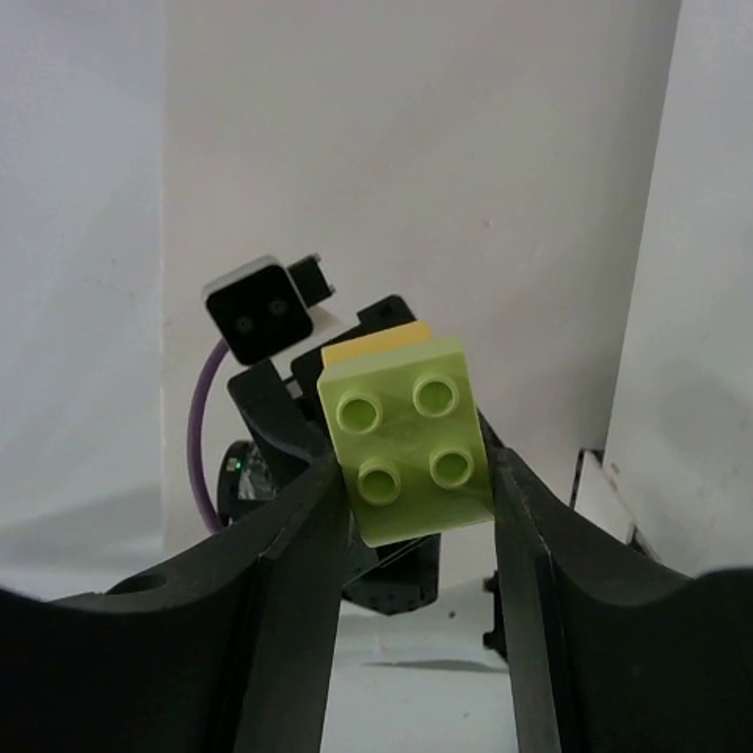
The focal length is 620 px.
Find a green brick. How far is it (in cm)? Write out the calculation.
Location: (411, 432)
Opposite edges: (334, 449), (477, 415)
Apparent span = sqrt((477 - 334)^2 + (449 - 415)^2) = 147 px
Physical span: about 3.2 cm
Depth = focal length * physical span / apparent span = 620 * 3.2 / 147 = 13.5 cm
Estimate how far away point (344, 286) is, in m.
0.762
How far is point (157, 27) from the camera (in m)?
0.681
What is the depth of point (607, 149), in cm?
72.4
